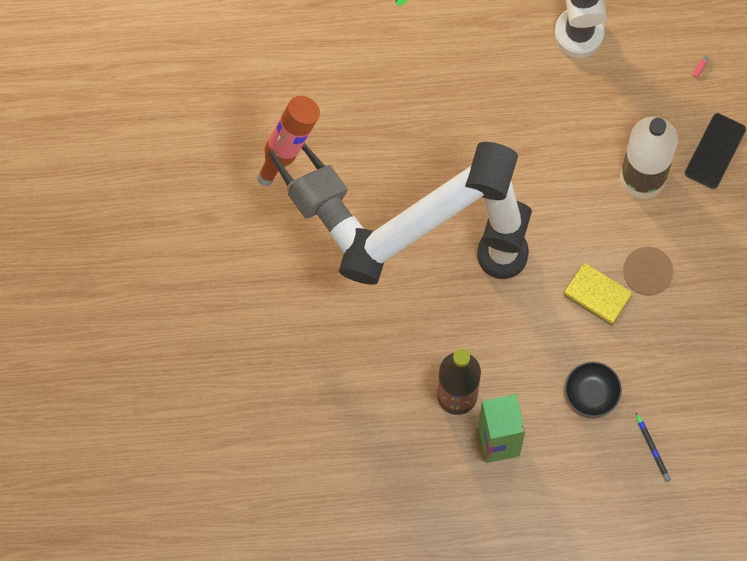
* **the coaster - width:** 0.1 m
